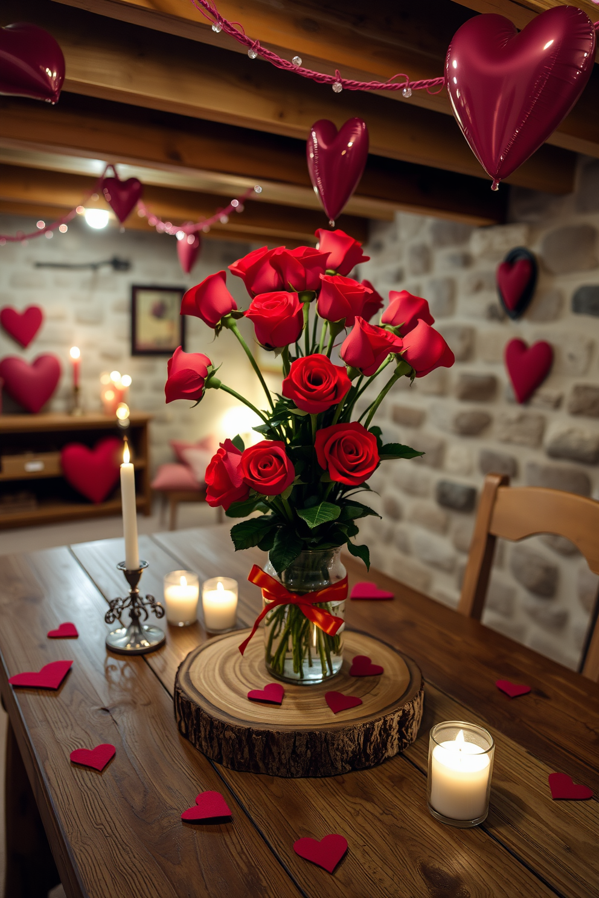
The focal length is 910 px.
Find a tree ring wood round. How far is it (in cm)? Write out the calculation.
Position in the image: (298, 712)
Edge pixels: (176, 705), (420, 714)
Span in the image = √((420 - 176)² + (714 - 705)²) = 244 px
True span ≈ 28.5 cm
Depth = focal length × true span / span in the image = 910 × 28.5 / 244 = 106.3 cm
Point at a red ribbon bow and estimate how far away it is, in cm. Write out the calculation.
Position in the image: (294, 599)
Edge pixels: (250, 582), (346, 597)
Span in the image = √((346 - 250)² + (597 - 582)²) = 97 px
True span ≈ 11.6 cm
Depth = focal length × true span / span in the image = 910 × 11.6 / 97 = 108.8 cm
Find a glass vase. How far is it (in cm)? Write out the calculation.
Position in the image: (296, 629)
Edge pixels: (297, 682), (315, 551)
Span in the image = √((315 - 297)² + (682 - 551)²) = 132 px
True span ≈ 16.4 cm
Depth = focal length × true span / span in the image = 910 × 16.4 / 132 = 113.1 cm
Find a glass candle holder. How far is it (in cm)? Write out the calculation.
Position in the image: (460, 773)
Edge pixels: (459, 826), (460, 720)
Span in the image = √((460 - 459)² + (826 - 720)²) = 106 px
True span ≈ 11.1 cm
Depth = focal length × true span / span in the image = 910 × 11.1 / 106 = 95.3 cm
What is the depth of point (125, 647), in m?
1.291
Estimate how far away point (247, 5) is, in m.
1.291
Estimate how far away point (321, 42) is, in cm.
133.4
